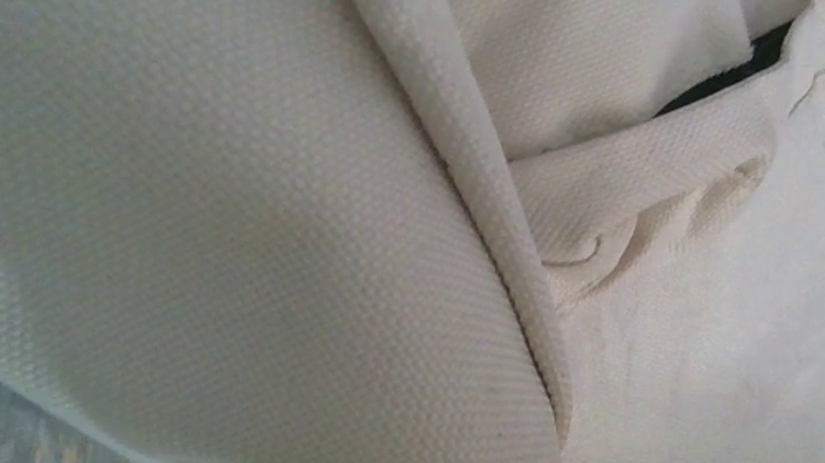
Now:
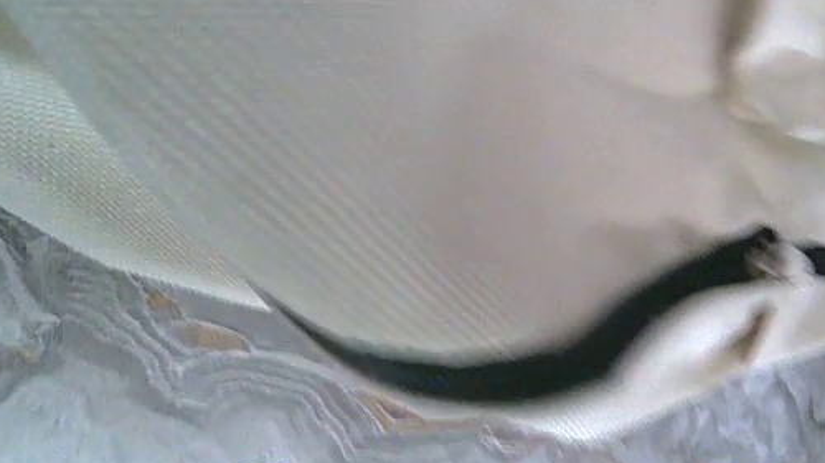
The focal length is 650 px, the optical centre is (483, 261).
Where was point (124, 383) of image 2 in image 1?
out of view
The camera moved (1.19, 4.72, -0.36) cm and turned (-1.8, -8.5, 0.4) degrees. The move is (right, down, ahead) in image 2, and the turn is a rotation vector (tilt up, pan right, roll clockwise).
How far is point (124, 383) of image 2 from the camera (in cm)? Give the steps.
In image 1: out of view, so can't triangulate
Estimated depth ~ 12.8 cm
